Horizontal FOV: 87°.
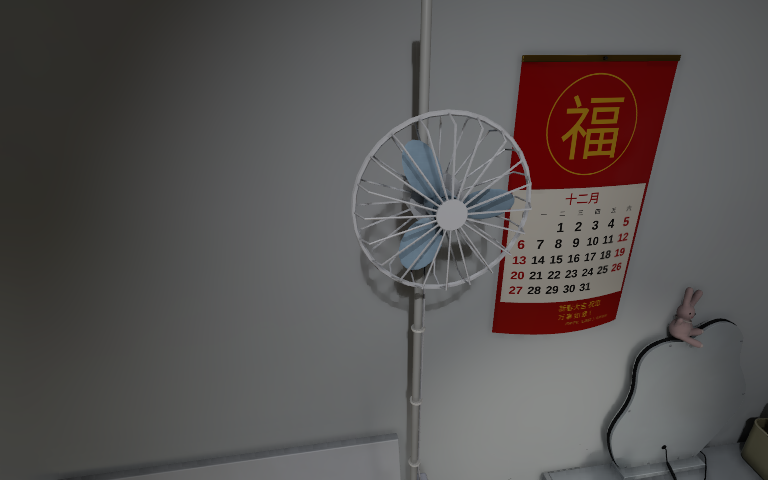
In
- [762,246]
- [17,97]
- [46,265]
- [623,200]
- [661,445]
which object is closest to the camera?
[17,97]

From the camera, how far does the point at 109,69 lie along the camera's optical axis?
26.31 inches

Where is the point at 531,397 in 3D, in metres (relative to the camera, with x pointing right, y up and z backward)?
(0.400, -0.427, -1.105)

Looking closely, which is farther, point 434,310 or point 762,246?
point 762,246

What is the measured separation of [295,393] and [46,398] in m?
0.52

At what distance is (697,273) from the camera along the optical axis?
103.4cm

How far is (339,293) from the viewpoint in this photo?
892mm

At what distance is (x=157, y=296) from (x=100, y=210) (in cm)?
19.6

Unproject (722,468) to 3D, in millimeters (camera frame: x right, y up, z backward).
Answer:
(1023, -691, -1231)

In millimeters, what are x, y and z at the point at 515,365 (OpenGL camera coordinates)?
(340, -324, -1053)

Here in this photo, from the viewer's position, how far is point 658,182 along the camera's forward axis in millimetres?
915

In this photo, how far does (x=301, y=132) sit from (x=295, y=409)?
25.97 inches

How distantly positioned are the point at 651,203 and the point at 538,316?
0.36 m

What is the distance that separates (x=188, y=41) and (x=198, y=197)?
0.874ft

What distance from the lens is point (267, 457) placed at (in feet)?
3.27

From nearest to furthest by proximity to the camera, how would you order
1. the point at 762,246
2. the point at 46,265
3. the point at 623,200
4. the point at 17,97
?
the point at 17,97 → the point at 46,265 → the point at 623,200 → the point at 762,246

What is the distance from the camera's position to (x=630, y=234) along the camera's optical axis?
3.096ft

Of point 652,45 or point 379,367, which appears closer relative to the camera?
point 652,45

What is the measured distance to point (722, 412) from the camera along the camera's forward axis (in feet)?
3.90

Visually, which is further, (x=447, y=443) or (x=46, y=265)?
(x=447, y=443)

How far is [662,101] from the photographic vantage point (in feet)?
2.75

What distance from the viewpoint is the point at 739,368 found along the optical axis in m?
1.13

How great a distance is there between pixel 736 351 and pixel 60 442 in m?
1.70
